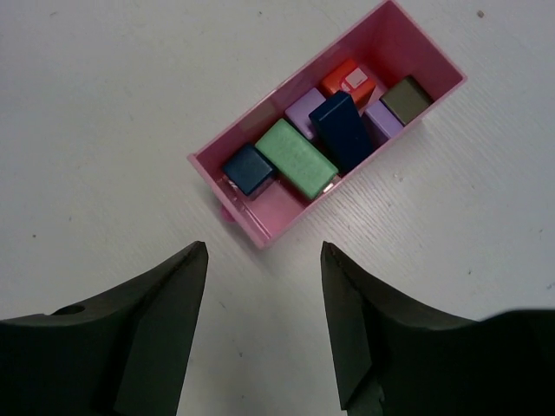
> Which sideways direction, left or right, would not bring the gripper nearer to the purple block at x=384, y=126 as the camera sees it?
left
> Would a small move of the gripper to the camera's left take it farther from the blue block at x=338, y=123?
yes
